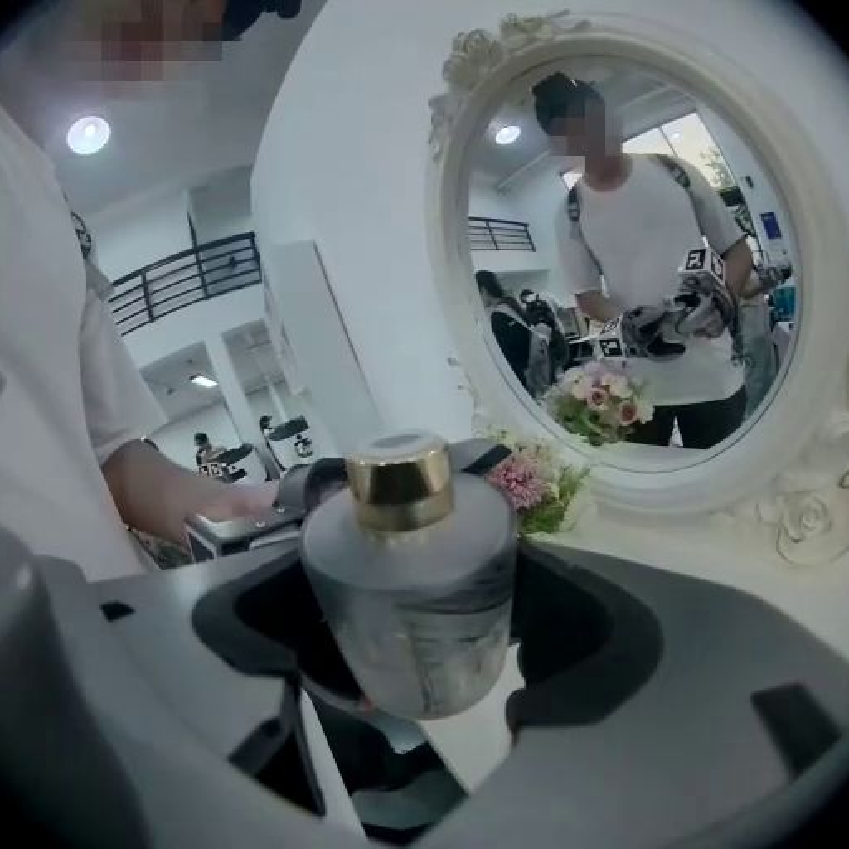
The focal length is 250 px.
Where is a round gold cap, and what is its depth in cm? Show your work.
Position in the image: (397, 476)
Opposite edges: (352, 490), (450, 473)
Apparent size = √((450 − 352)² + (490 − 473)²) = 99 px
True size ≈ 2.6 cm
Depth = focal length × true size ÷ apparent size = 250 × 2.6 ÷ 99 = 6.6 cm
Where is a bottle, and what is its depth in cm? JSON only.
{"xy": [408, 556], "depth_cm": 6.0}
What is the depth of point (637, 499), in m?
0.264
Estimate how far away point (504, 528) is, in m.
0.067
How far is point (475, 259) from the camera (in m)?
0.376
